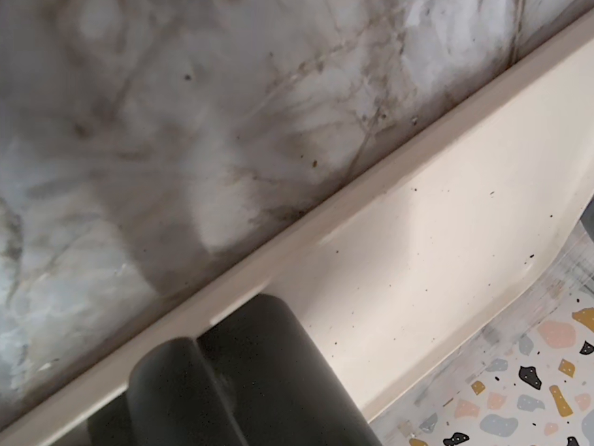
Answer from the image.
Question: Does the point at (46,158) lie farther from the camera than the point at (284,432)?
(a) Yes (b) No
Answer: b

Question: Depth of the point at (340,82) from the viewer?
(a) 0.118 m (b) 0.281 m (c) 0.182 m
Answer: a

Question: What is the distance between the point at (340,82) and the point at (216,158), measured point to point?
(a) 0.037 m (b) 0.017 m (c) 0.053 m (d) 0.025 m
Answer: a

